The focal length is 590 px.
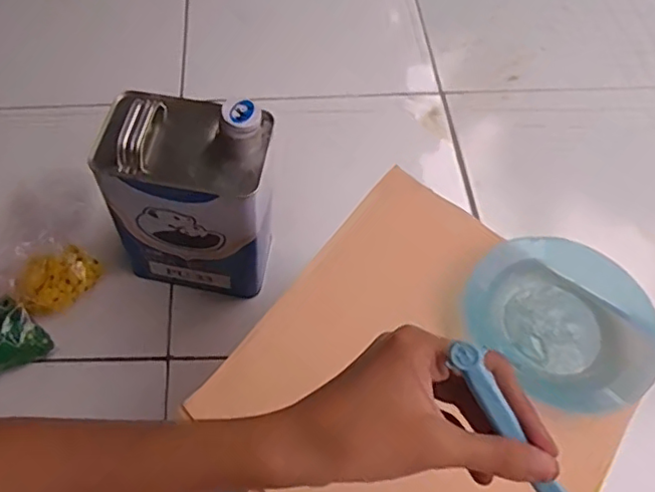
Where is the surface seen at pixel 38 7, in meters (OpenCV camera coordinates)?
(-0.563, -0.466, 1.039)

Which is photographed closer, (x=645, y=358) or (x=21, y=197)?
(x=645, y=358)

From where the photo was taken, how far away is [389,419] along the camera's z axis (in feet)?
0.897

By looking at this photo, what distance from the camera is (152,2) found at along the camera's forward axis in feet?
3.777

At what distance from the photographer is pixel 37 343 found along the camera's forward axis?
0.648 meters

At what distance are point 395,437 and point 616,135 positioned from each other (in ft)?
2.675

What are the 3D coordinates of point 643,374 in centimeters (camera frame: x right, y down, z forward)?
(21.1, 8.4, 46.0)

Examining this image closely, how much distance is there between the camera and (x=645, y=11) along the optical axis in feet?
3.509

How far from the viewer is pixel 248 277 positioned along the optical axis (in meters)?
0.697

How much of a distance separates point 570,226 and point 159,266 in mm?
579

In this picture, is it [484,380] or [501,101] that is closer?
[484,380]

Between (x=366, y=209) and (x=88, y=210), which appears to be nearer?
(x=366, y=209)

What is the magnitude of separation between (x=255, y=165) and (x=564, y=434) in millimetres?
324

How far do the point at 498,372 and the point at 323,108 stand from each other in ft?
2.172

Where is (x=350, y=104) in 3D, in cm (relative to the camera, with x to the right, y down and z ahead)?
(3.3, -22.0, 91.4)

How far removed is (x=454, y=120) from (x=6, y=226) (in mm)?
664

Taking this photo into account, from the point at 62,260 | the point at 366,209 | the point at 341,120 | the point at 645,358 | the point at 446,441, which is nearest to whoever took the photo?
the point at 446,441

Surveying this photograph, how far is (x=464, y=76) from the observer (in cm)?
96.2

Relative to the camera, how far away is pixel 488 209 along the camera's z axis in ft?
2.883

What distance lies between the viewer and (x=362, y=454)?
0.883 feet

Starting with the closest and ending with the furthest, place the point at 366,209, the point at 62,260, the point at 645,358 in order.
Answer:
the point at 645,358 < the point at 366,209 < the point at 62,260

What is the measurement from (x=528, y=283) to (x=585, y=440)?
0.110 metres

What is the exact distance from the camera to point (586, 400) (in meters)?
0.460
